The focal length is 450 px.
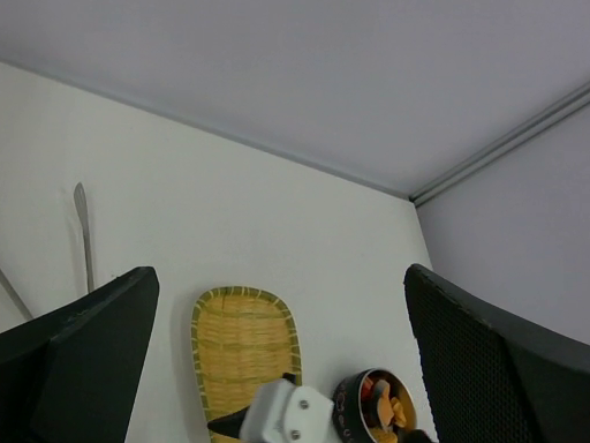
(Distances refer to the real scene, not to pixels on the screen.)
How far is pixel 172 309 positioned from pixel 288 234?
27.0 cm

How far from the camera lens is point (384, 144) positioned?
93.9 centimetres

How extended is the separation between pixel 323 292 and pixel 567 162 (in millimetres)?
544

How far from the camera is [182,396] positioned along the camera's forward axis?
55.1 cm

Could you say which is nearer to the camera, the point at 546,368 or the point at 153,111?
the point at 546,368

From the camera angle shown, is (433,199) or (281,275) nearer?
(281,275)

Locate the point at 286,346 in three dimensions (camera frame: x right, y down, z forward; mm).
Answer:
(-13, 180, 650)

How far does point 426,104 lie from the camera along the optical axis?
84.7cm

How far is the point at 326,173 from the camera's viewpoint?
0.950m

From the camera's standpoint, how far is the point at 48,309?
50.2 cm

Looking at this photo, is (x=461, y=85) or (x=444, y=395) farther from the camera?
(x=461, y=85)

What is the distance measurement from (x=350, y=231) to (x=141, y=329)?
2.601 feet

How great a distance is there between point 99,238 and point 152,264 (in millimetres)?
78

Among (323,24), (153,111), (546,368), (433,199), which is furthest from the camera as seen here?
(433,199)

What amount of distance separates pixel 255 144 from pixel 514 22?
472mm

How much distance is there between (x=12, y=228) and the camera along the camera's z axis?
1.695 ft

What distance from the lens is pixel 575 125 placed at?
0.885 metres

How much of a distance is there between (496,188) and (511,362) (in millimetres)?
999

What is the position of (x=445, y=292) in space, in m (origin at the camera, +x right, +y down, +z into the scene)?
(0.038, 0.018, 0.117)

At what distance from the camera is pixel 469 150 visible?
1003 mm

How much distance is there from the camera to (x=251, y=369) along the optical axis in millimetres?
619

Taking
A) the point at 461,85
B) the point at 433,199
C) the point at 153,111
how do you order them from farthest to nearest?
the point at 433,199
the point at 461,85
the point at 153,111

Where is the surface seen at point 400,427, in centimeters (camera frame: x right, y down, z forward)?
(15.5, 30.3, 66.8)
